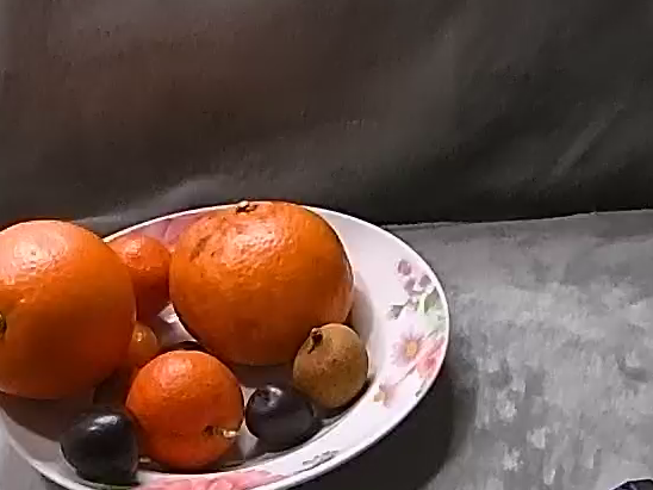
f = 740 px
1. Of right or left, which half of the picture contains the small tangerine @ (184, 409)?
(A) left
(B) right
A
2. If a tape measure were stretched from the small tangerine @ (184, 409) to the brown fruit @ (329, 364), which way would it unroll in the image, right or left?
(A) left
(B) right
B
